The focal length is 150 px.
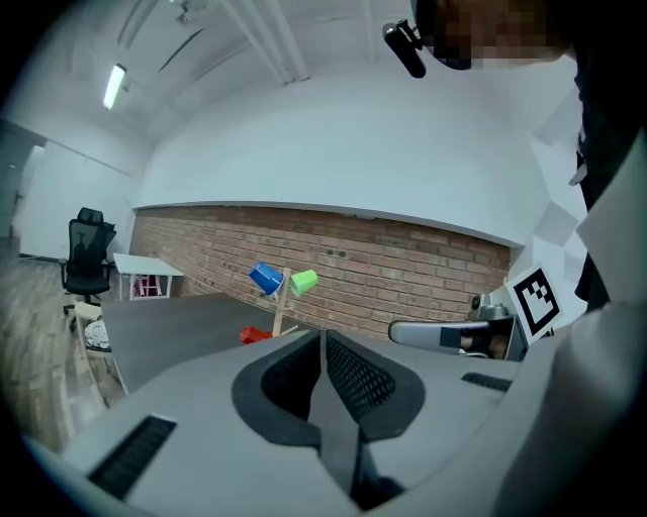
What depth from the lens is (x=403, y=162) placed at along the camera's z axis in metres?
0.69

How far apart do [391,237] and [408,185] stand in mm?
293

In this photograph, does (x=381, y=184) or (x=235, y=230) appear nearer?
(x=381, y=184)

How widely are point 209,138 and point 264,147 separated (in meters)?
0.98

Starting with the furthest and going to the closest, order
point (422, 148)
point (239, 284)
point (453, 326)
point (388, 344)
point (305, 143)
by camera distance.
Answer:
1. point (239, 284)
2. point (305, 143)
3. point (422, 148)
4. point (453, 326)
5. point (388, 344)

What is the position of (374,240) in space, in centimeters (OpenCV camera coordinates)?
(29.2, -8.4, 82.6)

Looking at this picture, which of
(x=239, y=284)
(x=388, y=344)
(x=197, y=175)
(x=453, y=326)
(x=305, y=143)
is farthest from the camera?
(x=197, y=175)

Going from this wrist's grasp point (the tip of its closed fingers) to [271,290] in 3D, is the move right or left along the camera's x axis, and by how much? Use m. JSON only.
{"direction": "left", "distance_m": 0.140}

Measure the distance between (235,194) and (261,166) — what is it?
27.1 cm

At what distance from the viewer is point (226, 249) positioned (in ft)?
3.56

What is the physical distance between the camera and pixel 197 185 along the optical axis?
3.676 ft

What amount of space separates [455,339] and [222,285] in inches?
51.84

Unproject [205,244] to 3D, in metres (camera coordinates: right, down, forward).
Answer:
(-1.029, -0.097, 1.163)

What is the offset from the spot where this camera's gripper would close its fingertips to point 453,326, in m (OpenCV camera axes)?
(0.126, 0.019, 0.010)

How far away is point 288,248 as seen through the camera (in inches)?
37.37

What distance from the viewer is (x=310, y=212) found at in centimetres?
93.8

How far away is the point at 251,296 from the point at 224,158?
3.875 ft

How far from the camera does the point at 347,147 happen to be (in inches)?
30.50

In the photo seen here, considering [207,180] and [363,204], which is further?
[207,180]

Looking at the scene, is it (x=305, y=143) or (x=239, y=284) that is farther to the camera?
(x=239, y=284)

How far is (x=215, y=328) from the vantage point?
1.817 ft

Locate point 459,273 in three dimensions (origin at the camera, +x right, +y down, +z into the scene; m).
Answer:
(0.767, 0.097, 0.685)

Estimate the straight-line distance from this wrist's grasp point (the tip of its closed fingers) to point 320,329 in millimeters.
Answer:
806

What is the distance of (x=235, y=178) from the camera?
978 millimetres

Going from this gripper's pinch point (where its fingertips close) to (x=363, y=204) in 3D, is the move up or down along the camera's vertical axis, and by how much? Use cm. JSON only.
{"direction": "up", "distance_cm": 30.8}

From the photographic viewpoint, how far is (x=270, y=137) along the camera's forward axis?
3.088 feet

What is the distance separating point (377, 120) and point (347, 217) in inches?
26.36
